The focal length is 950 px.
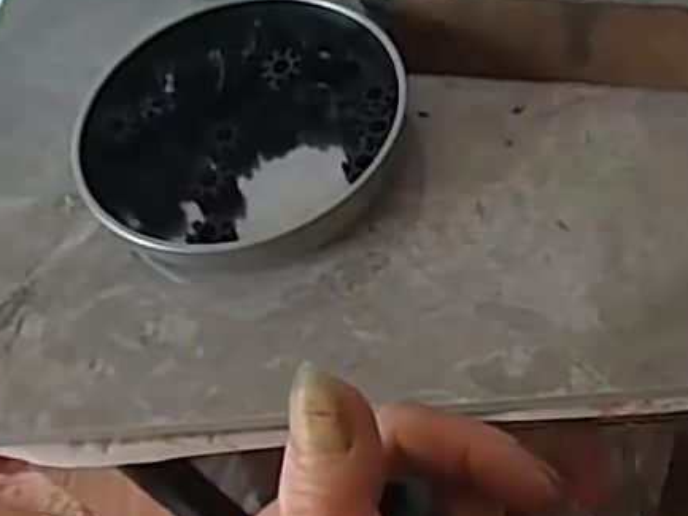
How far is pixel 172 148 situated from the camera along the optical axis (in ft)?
1.429

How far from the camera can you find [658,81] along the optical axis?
411mm

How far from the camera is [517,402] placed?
1.162ft

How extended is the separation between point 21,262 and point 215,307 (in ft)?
0.303

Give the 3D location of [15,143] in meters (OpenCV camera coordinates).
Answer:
(-0.150, -0.054, 0.473)

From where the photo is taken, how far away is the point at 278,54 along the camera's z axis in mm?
437

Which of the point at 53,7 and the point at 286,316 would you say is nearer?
the point at 286,316

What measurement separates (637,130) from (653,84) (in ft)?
0.083

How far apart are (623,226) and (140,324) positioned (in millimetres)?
200

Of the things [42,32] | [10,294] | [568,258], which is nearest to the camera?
[568,258]

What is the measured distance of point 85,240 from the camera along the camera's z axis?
0.439 meters

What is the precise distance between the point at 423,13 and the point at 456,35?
0.061 feet

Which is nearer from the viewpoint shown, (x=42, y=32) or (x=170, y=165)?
(x=170, y=165)

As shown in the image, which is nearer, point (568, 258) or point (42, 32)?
point (568, 258)

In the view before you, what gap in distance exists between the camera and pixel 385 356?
1.226 feet

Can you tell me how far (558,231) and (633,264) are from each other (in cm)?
3.4

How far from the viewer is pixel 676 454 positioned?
3.518 ft

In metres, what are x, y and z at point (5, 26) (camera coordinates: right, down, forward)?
(-0.172, -0.121, 0.523)

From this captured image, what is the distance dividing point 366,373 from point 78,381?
11.5 centimetres

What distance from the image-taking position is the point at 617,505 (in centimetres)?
107.9

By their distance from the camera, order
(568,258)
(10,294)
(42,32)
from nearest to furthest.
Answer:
(568,258) < (10,294) < (42,32)

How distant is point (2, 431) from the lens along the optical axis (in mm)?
398

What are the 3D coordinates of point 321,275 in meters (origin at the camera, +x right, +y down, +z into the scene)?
(-0.008, 0.007, 0.400)
